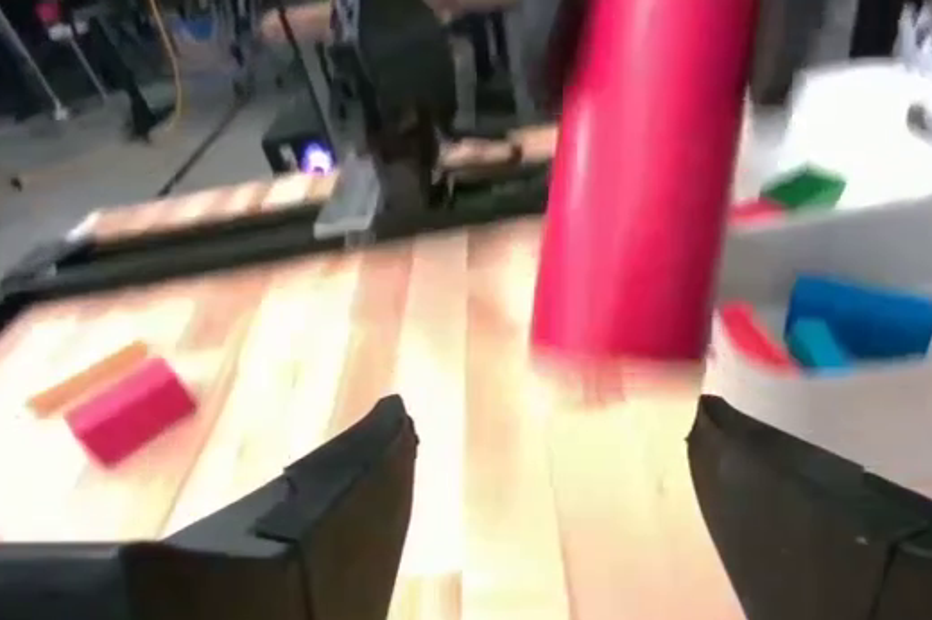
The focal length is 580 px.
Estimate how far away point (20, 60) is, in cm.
429.2
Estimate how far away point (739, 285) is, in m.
0.326
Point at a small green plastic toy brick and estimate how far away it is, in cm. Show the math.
Location: (811, 189)
Endpoints: (762, 192), (844, 183)
Size in the image = sqrt((844 - 762)**2 + (192 - 183)**2) = 82 px
True size ~ 5.2 cm
Distance from the camera = focal length * true size / size in the image = 580 * 5.2 / 82 = 36.8 cm
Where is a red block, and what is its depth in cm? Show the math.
Location: (129, 413)
Endpoints: (113, 386), (149, 440)
Size in the image = sqrt((149 - 113)**2 + (440 - 386)**2) = 65 px
True size ~ 3.8 cm
Distance from the camera = focal length * true size / size in the image = 580 * 3.8 / 65 = 33.9 cm
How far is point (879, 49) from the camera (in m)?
0.396
